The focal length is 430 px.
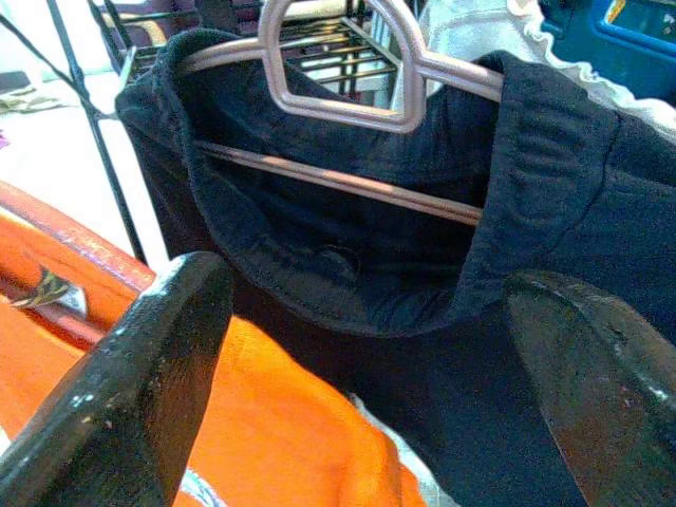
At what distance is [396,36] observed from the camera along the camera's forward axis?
0.165 meters

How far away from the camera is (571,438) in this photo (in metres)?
0.079

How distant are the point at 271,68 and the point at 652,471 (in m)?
0.201

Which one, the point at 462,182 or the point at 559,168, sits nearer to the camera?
the point at 559,168

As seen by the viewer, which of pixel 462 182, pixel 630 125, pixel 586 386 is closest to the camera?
pixel 586 386

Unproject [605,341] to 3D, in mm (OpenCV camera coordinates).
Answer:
(41, 14, 67)

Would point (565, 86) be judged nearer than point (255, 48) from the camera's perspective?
Yes

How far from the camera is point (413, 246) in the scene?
236 millimetres

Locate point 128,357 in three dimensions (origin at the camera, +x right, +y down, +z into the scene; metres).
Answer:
(-0.031, 0.015, 0.061)

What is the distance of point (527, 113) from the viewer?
0.483 ft

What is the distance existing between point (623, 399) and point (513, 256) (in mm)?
102

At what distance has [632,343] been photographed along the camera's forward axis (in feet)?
0.214

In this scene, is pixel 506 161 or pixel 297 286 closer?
pixel 506 161

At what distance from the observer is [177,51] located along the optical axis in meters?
0.217

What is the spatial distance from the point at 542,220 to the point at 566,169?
19 mm

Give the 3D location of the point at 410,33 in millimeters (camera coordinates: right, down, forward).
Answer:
(26, -84, 163)

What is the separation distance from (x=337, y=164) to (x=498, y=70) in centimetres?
9.3

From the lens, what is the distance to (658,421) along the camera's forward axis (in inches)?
2.37

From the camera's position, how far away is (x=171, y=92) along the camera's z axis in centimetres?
21.6

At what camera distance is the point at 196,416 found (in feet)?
0.273

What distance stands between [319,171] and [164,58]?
0.319 feet

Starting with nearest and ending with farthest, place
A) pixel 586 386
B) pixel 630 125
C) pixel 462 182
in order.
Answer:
1. pixel 586 386
2. pixel 630 125
3. pixel 462 182

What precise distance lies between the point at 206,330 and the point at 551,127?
0.430 ft
